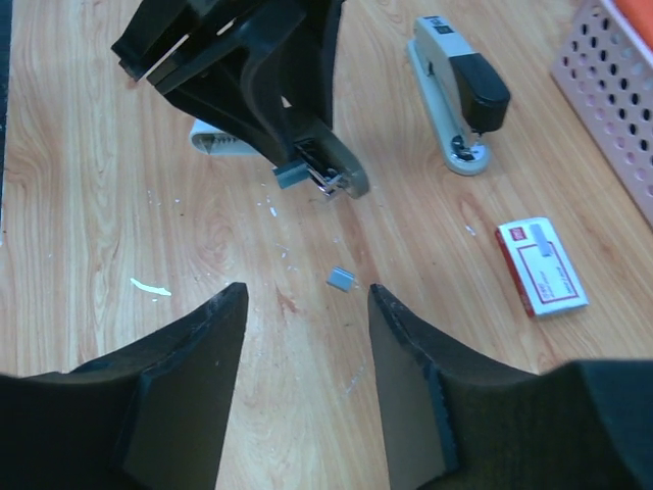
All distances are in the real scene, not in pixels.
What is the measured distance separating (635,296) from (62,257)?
42.0 centimetres

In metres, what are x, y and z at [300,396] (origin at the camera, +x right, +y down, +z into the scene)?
(-0.015, 0.099, 0.256)

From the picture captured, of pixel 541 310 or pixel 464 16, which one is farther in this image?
pixel 464 16

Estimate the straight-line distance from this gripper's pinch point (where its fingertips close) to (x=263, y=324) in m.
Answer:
0.137

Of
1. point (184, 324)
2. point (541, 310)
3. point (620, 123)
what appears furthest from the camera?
point (620, 123)

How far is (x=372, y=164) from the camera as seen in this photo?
0.329 meters

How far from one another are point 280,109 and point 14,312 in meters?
0.254

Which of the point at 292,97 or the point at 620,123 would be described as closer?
the point at 292,97

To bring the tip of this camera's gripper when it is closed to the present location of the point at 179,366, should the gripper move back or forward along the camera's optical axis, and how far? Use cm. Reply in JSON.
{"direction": "back", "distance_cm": 7.0}

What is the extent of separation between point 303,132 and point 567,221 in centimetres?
22.4

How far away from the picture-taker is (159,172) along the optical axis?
33.0 cm

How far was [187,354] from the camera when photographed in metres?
0.084

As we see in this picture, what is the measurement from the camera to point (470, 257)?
0.293 metres

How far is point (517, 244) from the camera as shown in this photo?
28.3cm

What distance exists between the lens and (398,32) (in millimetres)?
394

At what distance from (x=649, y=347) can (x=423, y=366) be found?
279 mm

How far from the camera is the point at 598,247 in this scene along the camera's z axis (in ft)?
0.965

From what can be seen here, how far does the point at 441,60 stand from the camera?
31.8 cm

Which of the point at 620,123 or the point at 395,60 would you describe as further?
the point at 395,60

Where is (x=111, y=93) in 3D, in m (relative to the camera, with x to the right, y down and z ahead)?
(-0.198, -0.139, 0.368)

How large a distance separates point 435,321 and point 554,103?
0.233 m

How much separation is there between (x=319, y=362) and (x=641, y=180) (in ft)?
0.895

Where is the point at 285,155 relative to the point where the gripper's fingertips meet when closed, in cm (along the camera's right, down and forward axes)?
(-1.4, -6.5, 5.9)

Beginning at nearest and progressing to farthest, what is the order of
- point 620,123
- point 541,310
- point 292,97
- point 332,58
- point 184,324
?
point 184,324 → point 332,58 → point 292,97 → point 541,310 → point 620,123

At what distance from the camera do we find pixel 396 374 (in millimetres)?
93

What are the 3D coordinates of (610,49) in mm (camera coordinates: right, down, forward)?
(212, -142, 290)

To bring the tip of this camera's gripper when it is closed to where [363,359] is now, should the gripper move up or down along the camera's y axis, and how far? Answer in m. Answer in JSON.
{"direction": "down", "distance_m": 0.059}
